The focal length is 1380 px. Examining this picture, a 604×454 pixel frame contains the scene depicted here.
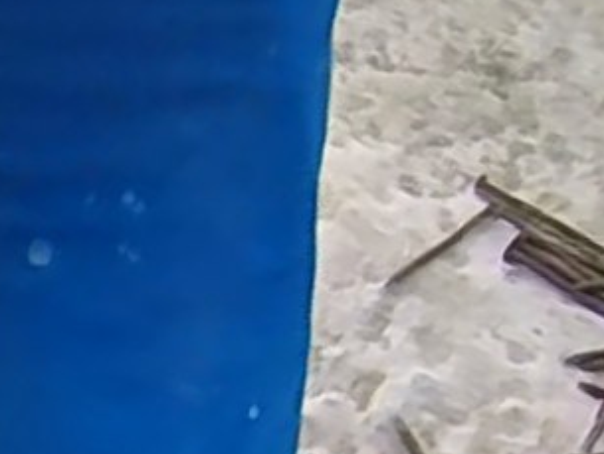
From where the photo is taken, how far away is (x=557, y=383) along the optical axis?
1.308 feet

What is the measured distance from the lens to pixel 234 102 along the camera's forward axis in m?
0.182

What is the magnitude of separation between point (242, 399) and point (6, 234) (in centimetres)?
3.9

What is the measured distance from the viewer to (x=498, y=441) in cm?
38.7

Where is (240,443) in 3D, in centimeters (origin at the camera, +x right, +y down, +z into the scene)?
(-0.8, 2.9, 18.8)

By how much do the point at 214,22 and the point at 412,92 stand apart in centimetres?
29.4

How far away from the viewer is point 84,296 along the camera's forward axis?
0.180 metres

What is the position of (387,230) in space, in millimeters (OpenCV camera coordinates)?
(26, 1, 424)

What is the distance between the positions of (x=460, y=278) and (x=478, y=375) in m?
0.032

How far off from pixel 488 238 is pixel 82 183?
0.260 meters

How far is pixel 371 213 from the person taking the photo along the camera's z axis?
428mm

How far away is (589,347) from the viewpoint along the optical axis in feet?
1.332

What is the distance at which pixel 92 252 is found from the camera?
18.0cm

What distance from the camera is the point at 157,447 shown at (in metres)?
0.180

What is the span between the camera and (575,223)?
1.425 ft

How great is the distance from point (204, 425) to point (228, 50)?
0.050 m

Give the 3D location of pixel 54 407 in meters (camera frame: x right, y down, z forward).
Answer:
(-0.032, 0.023, 0.178)
